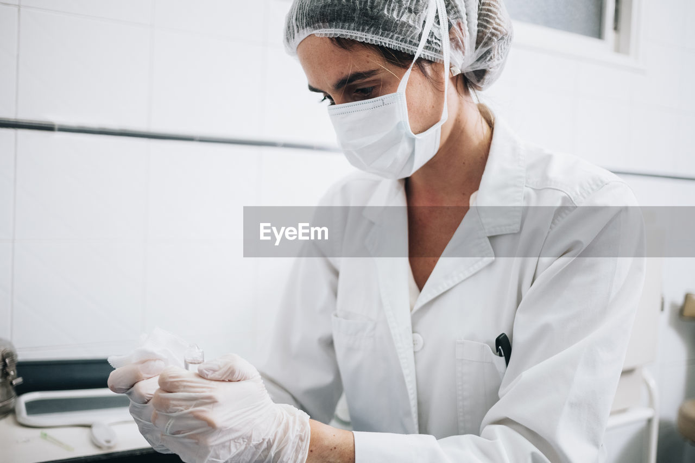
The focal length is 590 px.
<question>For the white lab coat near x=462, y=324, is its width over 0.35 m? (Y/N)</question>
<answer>Y</answer>
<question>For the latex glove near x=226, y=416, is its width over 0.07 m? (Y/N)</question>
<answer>Y</answer>
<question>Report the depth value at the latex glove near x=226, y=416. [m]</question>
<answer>Roughly 0.515 m from the viewpoint.</answer>
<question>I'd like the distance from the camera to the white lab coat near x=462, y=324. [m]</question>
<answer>It's roughly 0.651 m from the lens.</answer>
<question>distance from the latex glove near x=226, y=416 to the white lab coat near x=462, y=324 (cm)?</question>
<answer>27.6 cm or so.</answer>
